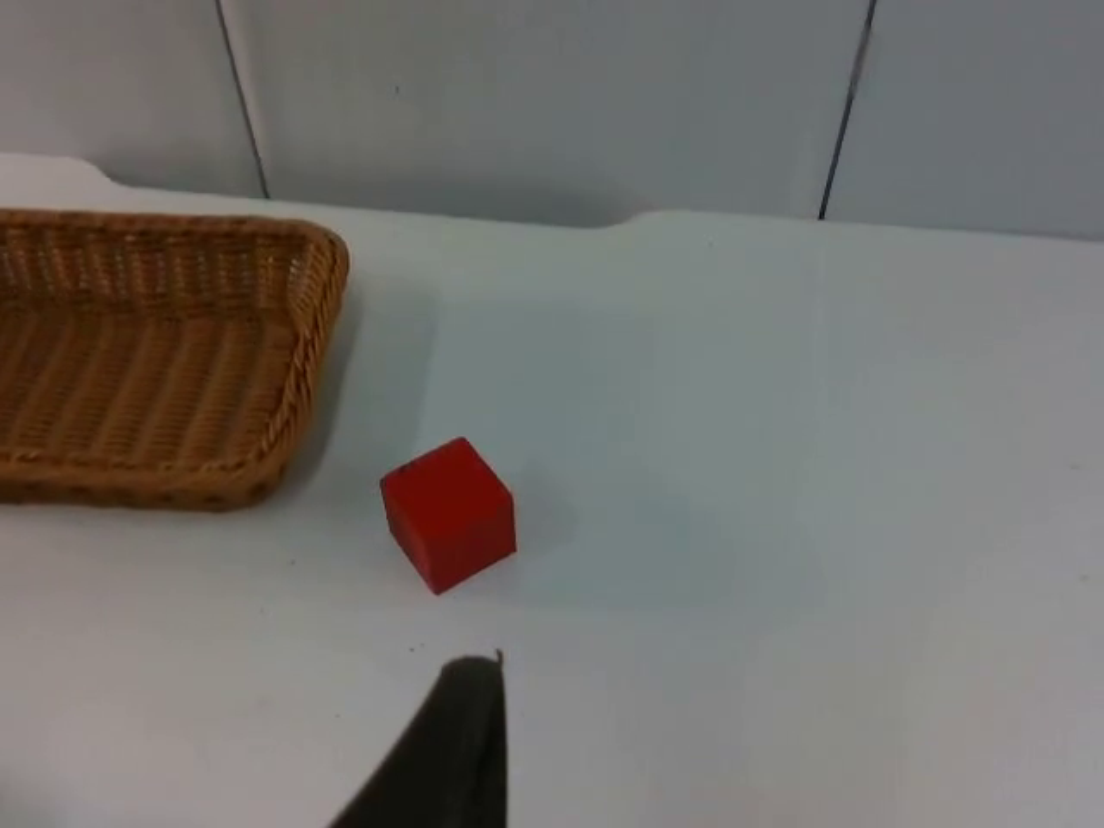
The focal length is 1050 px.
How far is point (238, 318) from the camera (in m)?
0.643
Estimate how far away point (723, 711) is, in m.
0.488
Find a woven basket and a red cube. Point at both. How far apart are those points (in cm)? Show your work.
Woven basket: at (163, 337), depth ≈ 63.4 cm
Red cube: at (451, 508), depth ≈ 50.4 cm
Difference in the image plane ≈ 20.7 cm
Depth difference = 63.4 − 50.4 = 13.0 cm
Distance = √(difference in the image plane² + depth difference²) = √(20.7² + 13.0²) = 24.4 cm
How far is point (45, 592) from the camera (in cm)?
53.2
